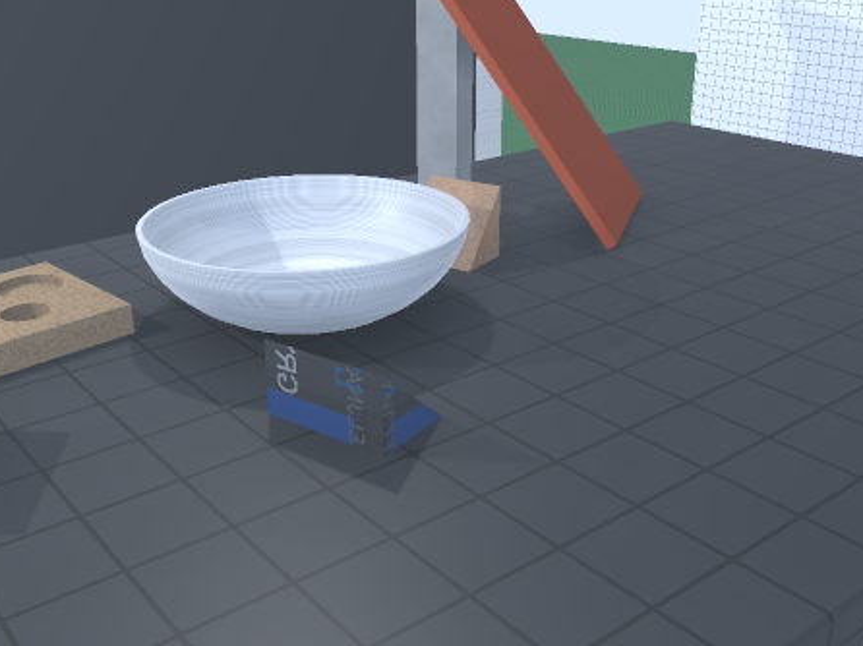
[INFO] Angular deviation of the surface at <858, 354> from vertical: 90°
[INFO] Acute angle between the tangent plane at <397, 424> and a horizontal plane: 90°
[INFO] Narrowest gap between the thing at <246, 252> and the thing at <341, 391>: 31 millimeters
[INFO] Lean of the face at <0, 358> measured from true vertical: 0°
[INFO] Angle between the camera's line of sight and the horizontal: 23°
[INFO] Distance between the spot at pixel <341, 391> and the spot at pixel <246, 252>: 223 millimeters
